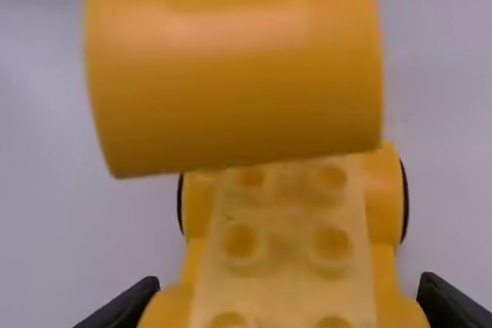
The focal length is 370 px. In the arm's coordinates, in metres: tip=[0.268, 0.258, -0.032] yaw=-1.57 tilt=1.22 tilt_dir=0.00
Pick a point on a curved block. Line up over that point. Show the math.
Curved block: at (236, 66)
Going straight down, the gripper lands at: (290, 296)
Gap right in the image ≈ -0.006 m
Gap up in the image ≈ -0.005 m (measured parallel to the ground, though from here the point appears above the landing spot)
Image right, in the arm's axes = (cos(yaw), sin(yaw)) = (cos(-1.57), sin(-1.57)) = (0.001, -1.000)
Image up, in the arm's axes = (-sin(yaw), cos(yaw)) = (1.000, 0.001)
Move = gap right × image right + gap up × image up = -0.006 × (0.001, -1.000) + (-0.005) × (1.000, 0.001) = (-0.005, 0.006) m
New position = tip + move = (0.268, 0.258) + (-0.005, 0.006) = (0.263, 0.264) m
Length of the move = √((-0.005)² + 0.006²) = 0.008 m
Lined up already (within 0.02 m)? 0.008 < 0.02, so yes
